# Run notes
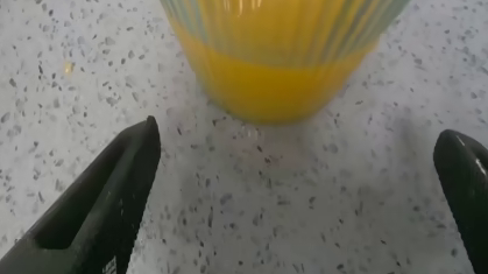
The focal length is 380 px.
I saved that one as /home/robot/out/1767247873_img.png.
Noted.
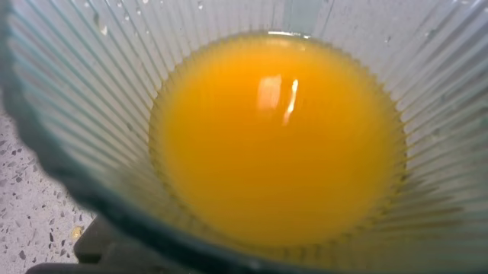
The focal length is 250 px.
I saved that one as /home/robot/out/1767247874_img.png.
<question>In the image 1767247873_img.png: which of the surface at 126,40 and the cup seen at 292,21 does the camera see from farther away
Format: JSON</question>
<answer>{"result": "surface at 126,40"}</answer>
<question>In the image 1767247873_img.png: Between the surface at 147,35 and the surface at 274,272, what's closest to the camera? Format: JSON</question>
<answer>{"result": "surface at 274,272"}</answer>
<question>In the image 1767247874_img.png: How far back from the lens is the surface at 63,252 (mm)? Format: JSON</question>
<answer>{"result_mm": 116}</answer>
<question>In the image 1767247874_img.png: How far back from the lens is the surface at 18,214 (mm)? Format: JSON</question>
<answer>{"result_mm": 124}</answer>
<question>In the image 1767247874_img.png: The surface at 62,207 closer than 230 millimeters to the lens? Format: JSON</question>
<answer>{"result": true}</answer>
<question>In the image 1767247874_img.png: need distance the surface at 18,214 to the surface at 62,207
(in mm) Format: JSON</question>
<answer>{"result_mm": 21}</answer>
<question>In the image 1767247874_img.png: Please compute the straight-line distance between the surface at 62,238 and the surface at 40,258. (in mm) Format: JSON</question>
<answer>{"result_mm": 12}</answer>
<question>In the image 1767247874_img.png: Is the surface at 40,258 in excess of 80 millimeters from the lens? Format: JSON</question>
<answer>{"result": true}</answer>
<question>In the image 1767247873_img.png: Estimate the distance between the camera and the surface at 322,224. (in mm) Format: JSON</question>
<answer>{"result_mm": 155}</answer>
